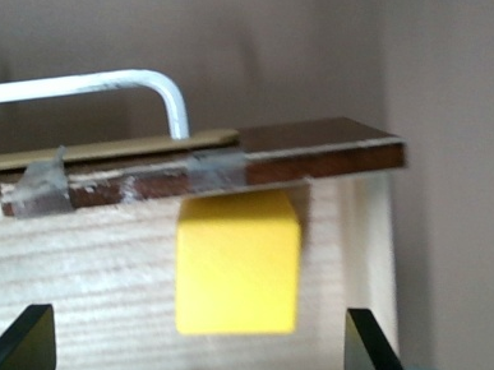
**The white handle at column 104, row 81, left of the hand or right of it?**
Going by the photo, left.

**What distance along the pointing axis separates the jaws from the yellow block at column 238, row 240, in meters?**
The yellow block at column 238, row 240 is 0.032 m ahead.

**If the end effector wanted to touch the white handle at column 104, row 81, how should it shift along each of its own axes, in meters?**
It's 0.042 m to the left, 0.079 m up and 0.043 m forward in the gripper's frame.

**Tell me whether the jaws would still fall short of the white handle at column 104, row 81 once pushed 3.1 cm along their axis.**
Yep

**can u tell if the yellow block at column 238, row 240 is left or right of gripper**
Right.

